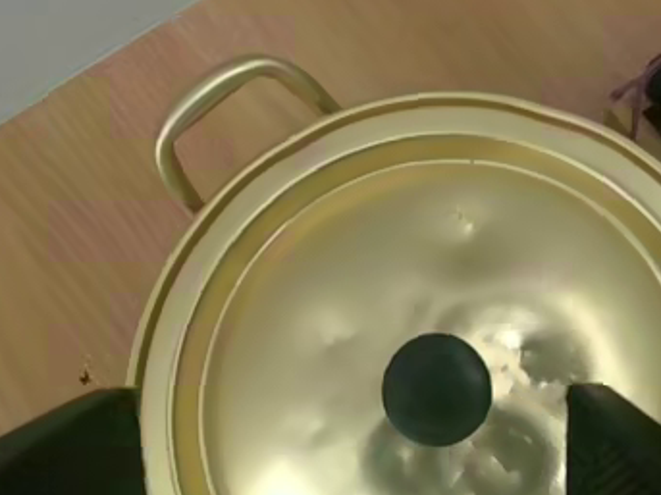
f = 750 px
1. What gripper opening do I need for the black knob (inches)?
1.0 inches
